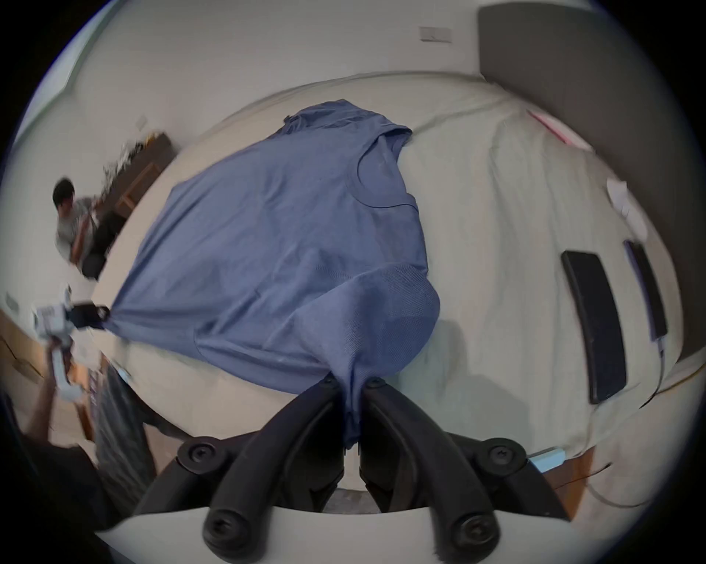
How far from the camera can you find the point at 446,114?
1.082 ft

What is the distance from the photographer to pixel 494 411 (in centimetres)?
11.2

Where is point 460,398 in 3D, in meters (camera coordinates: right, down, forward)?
(0.079, 0.086, 0.125)

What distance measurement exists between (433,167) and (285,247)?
217 mm

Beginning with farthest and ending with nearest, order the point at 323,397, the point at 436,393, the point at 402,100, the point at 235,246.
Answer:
the point at 402,100, the point at 235,246, the point at 436,393, the point at 323,397

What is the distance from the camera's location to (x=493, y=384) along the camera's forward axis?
0.402ft

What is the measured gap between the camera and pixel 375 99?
0.44m

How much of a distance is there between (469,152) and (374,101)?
368 mm

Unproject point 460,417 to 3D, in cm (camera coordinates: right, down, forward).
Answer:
(7.9, 9.9, 11.8)

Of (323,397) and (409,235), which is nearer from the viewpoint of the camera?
(323,397)

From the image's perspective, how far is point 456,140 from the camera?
270 mm

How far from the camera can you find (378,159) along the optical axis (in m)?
0.27

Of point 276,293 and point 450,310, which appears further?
point 276,293

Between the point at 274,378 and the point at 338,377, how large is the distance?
0.09 m

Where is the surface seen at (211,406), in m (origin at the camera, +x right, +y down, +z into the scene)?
(-0.152, 0.134, 0.164)

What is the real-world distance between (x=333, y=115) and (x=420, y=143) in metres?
0.26

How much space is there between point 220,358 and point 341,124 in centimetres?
47.2

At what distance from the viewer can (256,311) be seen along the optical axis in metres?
0.19

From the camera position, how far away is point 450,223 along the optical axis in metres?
0.20

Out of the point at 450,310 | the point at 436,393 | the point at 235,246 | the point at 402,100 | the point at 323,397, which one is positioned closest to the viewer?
the point at 323,397

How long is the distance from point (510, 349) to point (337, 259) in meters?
0.17

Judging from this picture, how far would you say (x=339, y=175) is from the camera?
0.27 m

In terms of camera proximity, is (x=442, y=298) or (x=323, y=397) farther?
(x=442, y=298)
